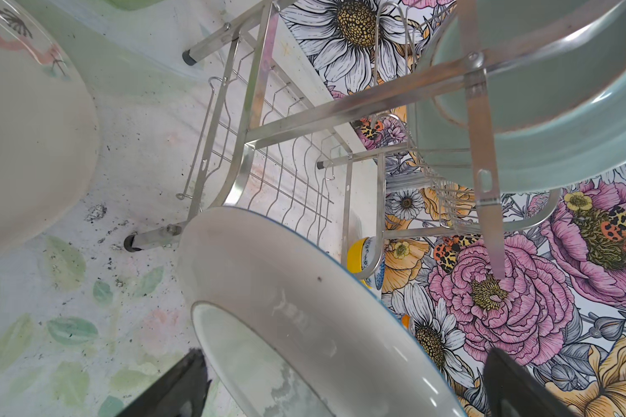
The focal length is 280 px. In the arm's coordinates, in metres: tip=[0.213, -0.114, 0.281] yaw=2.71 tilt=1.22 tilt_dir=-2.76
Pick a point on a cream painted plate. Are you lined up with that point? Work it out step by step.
Cream painted plate: pixel (27, 125)
Going straight down, the gripper lands at: (25, 328)
Offset right in the picture ≈ -0.034 m
Offset up in the picture ≈ 0.143 m
Picture right, in the arm's axes = (cos(yaw), sin(yaw)) = (cos(2.71), sin(2.71)) = (-0.908, 0.418)
Picture up, in the arm's axes = (-sin(yaw), cos(yaw)) = (-0.418, -0.908)
Move = offset right · picture right + offset up · picture up = -0.034 · (-0.908, 0.418) + 0.143 · (-0.418, -0.908) = (-0.029, -0.144) m
New position = tip + move = (0.213, -0.114) + (-0.029, -0.144) = (0.184, -0.258) m
Length of the move = √((-0.029)² + (-0.144)²) = 0.147 m
Lined up (within 0.02 m)? 0.147 ≥ 0.02, so no
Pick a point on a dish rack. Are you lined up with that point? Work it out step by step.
Dish rack: pixel (275, 139)
Going straight down, the gripper lands at: (25, 328)
Offset right in the picture ≈ 0.060 m
Offset up in the picture ≈ 0.133 m
Picture right, in the arm's axes = (cos(yaw), sin(yaw)) = (cos(2.71), sin(2.71)) = (-0.908, 0.418)
Picture up, in the arm's axes = (-sin(yaw), cos(yaw)) = (-0.418, -0.908)
Move = offset right · picture right + offset up · picture up = 0.060 · (-0.908, 0.418) + 0.133 · (-0.418, -0.908) = (-0.110, -0.096) m
New position = tip + move = (0.213, -0.114) + (-0.110, -0.096) = (0.103, -0.210) m
Length of the move = √((-0.110)² + (-0.096)²) = 0.146 m
Lined up (within 0.02 m)? 0.146 ≥ 0.02, so no
